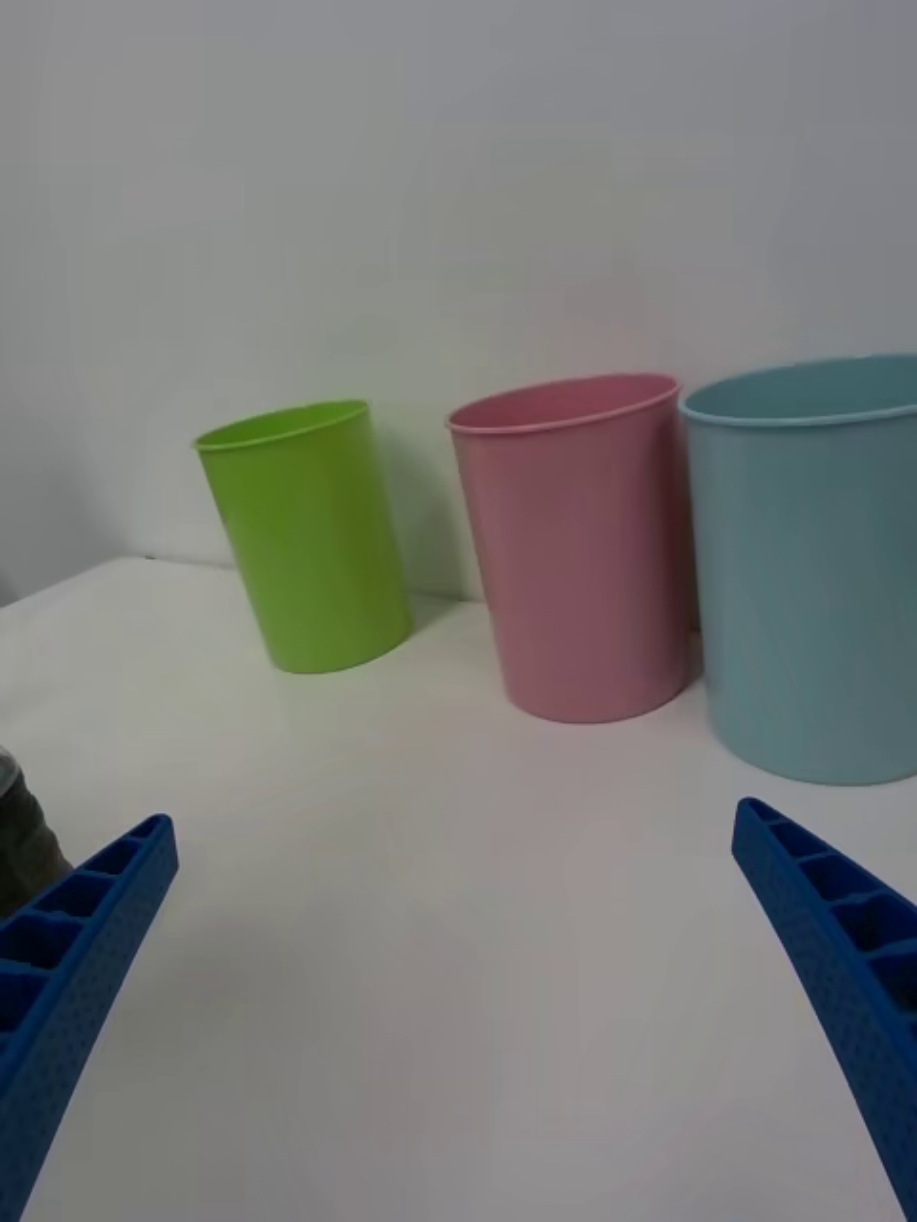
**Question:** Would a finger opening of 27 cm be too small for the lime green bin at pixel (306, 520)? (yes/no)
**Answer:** no

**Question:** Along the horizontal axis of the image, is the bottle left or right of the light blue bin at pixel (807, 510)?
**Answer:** left

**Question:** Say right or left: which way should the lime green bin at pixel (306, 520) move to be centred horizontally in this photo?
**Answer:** right

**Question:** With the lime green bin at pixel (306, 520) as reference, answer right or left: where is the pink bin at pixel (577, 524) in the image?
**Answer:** right

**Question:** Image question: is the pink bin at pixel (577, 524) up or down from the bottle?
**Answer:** up

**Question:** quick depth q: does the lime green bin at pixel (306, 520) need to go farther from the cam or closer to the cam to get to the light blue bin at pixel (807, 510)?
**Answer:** closer

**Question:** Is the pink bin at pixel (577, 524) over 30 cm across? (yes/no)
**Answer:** no

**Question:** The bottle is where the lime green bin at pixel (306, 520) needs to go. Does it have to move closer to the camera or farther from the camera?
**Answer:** closer

